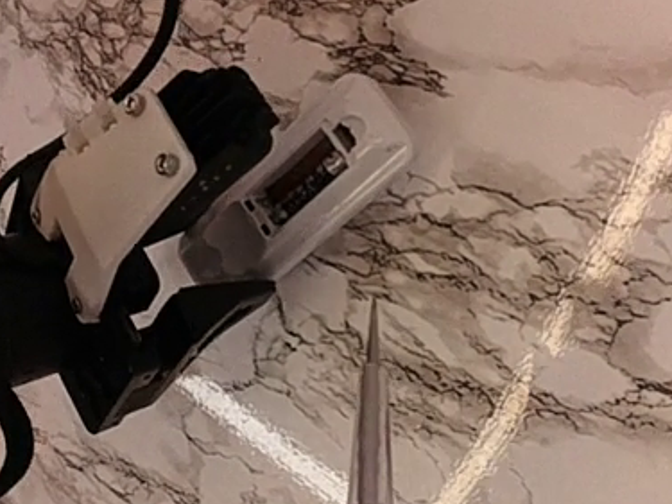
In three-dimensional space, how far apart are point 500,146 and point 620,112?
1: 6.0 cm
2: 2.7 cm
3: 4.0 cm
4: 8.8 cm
1
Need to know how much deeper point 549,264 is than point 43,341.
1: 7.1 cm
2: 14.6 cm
1
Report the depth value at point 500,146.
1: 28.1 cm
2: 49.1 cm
1
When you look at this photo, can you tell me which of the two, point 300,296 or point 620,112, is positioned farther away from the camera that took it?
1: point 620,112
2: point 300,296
2
